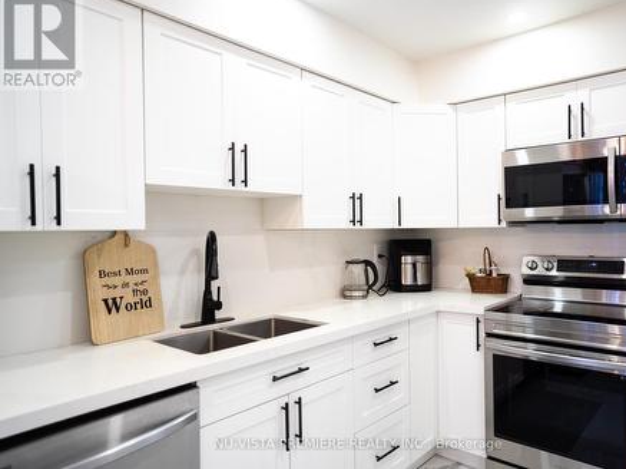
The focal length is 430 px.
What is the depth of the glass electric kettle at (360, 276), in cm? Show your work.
Opposite edges: (360, 258), (360, 298)
Real span ≈ 25.6 cm
Span in the image = 298 − 258 = 40 px
Depth = focal length × real span / span in the image = 430 × 25.6 / 40 = 275.2 cm
